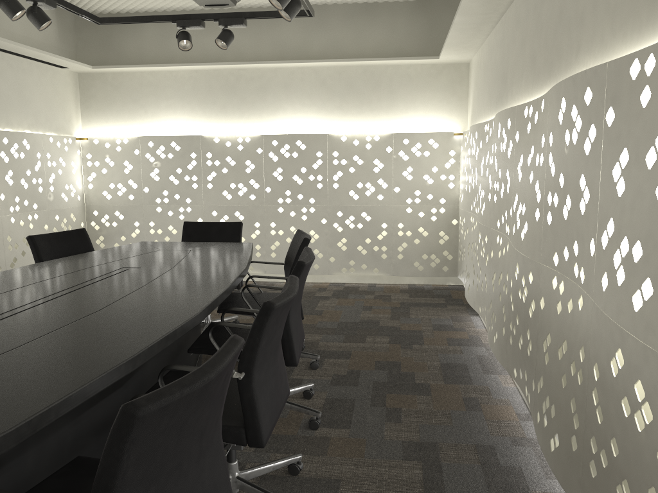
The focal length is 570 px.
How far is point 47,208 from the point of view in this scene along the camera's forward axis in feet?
16.2

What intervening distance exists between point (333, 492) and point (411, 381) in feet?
3.62

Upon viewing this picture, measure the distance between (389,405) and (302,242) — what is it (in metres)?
0.94

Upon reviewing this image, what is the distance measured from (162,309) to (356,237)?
344 cm

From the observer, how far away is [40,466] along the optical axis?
1562 millimetres

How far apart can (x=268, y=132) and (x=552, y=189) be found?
3.70m

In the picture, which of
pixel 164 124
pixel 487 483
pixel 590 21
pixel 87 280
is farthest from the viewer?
pixel 164 124

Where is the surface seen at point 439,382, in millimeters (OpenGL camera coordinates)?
(578, -717, -2990)

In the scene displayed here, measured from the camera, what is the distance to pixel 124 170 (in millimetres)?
5450

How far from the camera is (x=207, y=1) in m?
3.95

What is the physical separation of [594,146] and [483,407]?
1.50m

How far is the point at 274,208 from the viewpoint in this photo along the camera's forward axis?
17.5ft

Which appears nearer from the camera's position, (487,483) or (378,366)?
(487,483)

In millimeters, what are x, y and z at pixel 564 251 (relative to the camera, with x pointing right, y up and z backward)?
(807, -19, -1953)

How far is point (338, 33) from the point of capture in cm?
516

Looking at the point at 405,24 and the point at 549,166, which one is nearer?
the point at 549,166

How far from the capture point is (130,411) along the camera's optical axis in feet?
3.06

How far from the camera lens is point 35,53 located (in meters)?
4.52

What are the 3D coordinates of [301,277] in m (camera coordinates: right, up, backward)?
(-0.11, -0.13, -2.35)

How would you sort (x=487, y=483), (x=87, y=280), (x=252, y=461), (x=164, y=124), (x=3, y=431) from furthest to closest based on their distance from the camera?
(x=164, y=124), (x=87, y=280), (x=252, y=461), (x=487, y=483), (x=3, y=431)

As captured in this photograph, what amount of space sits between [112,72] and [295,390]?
409 cm

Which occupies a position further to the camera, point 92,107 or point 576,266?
point 92,107

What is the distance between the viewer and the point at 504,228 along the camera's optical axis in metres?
3.07
